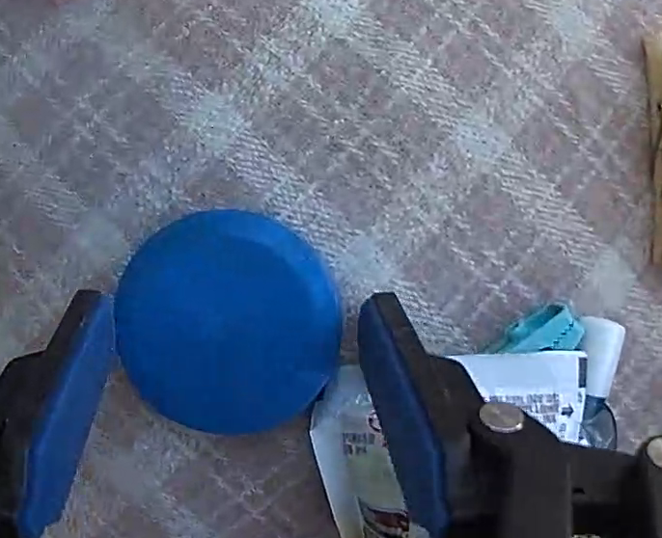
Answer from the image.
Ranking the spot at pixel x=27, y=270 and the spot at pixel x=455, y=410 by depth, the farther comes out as the spot at pixel x=27, y=270.
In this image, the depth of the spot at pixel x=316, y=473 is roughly 137 millimeters.
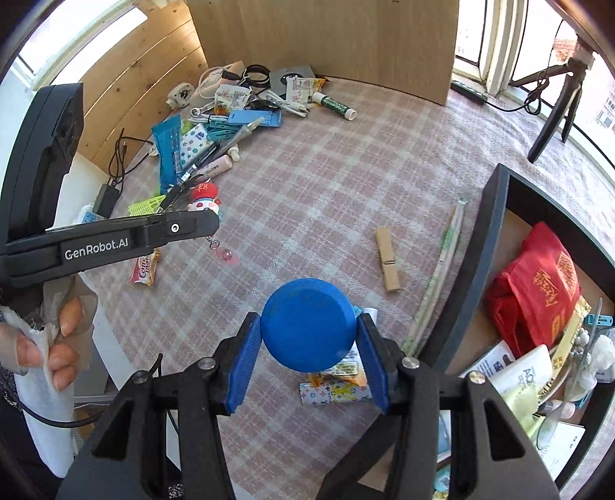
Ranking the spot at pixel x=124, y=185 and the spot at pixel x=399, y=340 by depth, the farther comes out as the spot at pixel x=124, y=185.
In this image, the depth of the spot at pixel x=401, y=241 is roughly 211 millimeters.
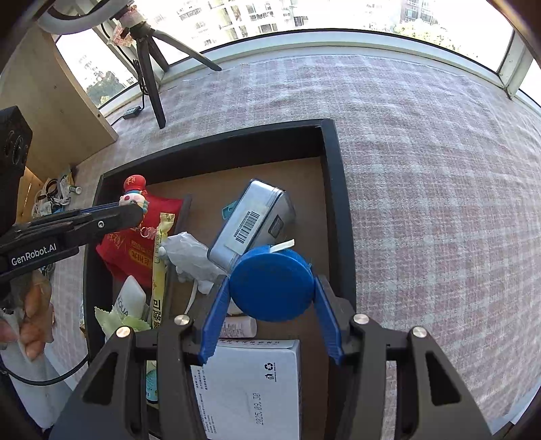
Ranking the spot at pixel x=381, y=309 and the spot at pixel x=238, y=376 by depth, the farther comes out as the spot at pixel x=381, y=309.
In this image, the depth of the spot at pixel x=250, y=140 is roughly 188 millimeters.
